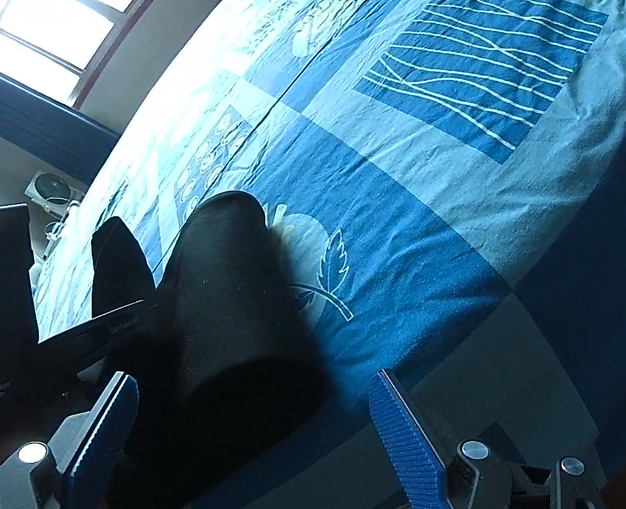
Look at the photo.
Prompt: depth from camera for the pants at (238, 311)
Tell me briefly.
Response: About 18.1 centimeters.

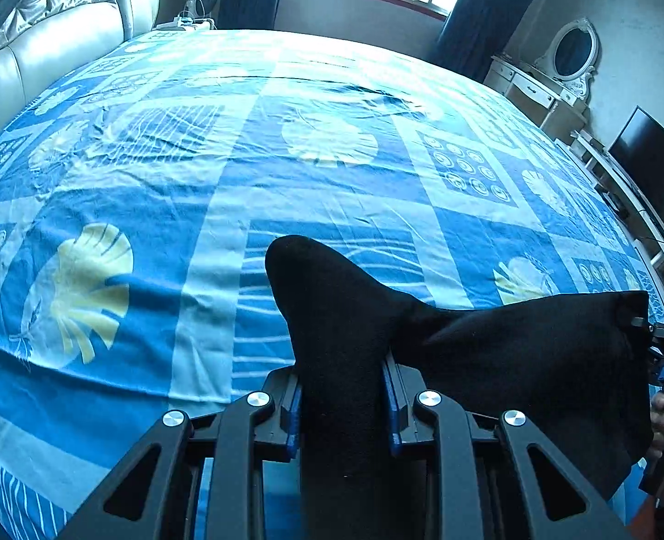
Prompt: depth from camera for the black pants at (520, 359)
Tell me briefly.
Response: About 13.4 centimeters.

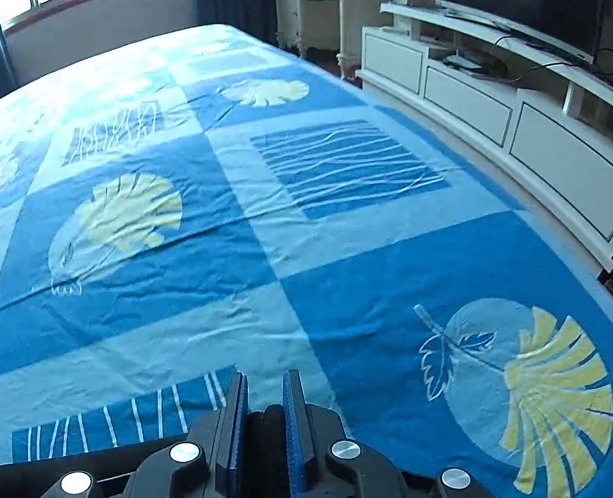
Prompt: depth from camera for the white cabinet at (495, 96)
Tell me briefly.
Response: About 107.5 centimeters.

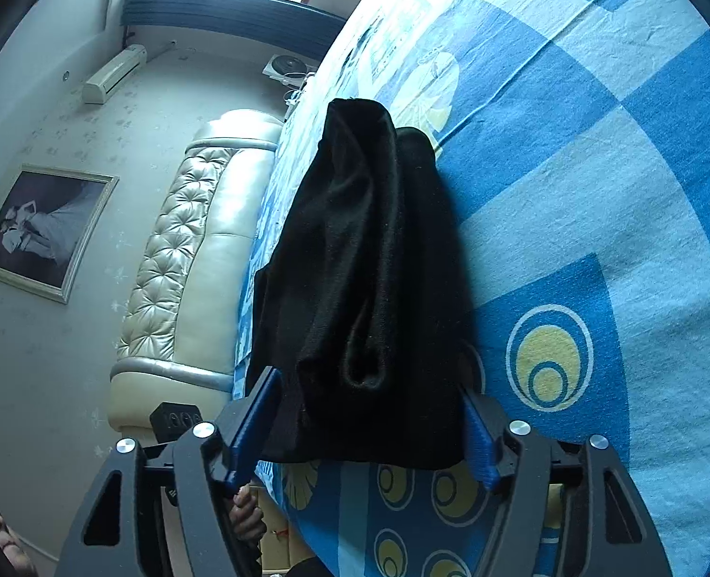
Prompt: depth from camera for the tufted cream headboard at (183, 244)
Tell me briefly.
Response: About 113.0 centimeters.

